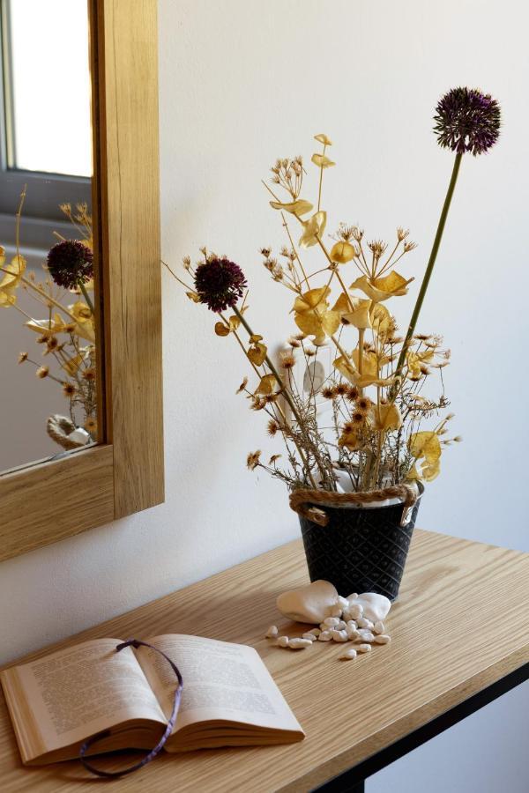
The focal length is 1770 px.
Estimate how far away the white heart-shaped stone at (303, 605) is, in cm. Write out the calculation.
Endpoints: (276, 602), (338, 602)
True size ~ 6.8 cm
Size in the image = 338 - 276 = 62 px
Distance from the camera = focal length * true size / size in the image = 1770 * 6.8 / 62 = 194.1 cm
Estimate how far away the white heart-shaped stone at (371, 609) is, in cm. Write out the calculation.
Endpoints: (349, 595), (384, 620)
True size ~ 4.8 cm
Size in the image = sqrt((384 - 349)**2 + (620 - 595)**2) = 43 px
Distance from the camera = focal length * true size / size in the image = 1770 * 4.8 / 43 = 197.6 cm
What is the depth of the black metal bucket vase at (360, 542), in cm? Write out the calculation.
Endpoints: (296, 512), (418, 512)
True size ~ 13.4 cm
Size in the image = 418 - 296 = 122 px
Distance from the camera = focal length * true size / size in the image = 1770 * 13.4 / 122 = 194.4 cm
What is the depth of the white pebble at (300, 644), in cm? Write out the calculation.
Endpoints: (288, 644), (311, 644)
True size ~ 2.5 cm
Size in the image = 311 - 288 = 23 px
Distance from the camera = focal length * true size / size in the image = 1770 * 2.5 / 23 = 192.4 cm
